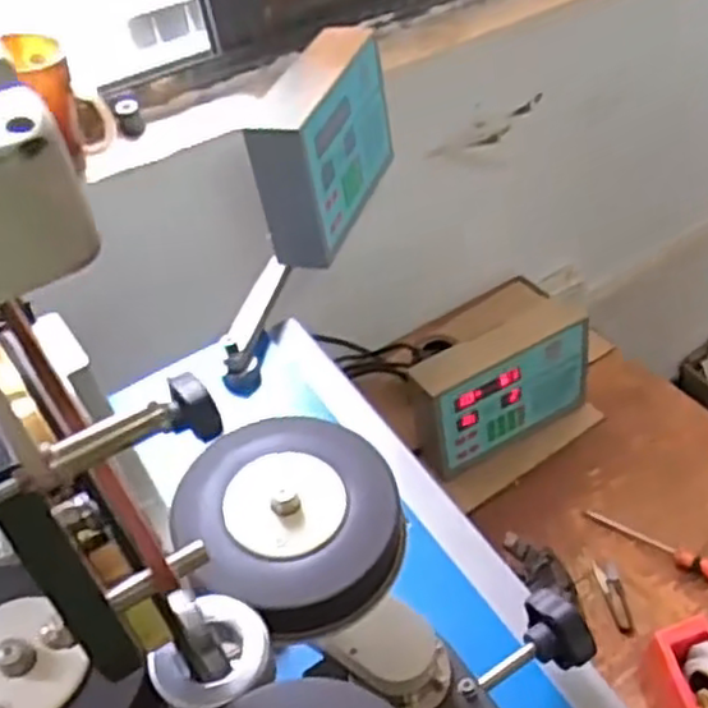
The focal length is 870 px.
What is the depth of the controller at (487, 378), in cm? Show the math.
Edges: (418, 428), (588, 333)
Real span ≈ 24.3 cm
Span in the image = √((588 − 418)² + (428 − 333)²) = 195 px
Distance from the camera = focal length × real span / span in the image = 870 × 24.3 / 195 = 108.4 cm
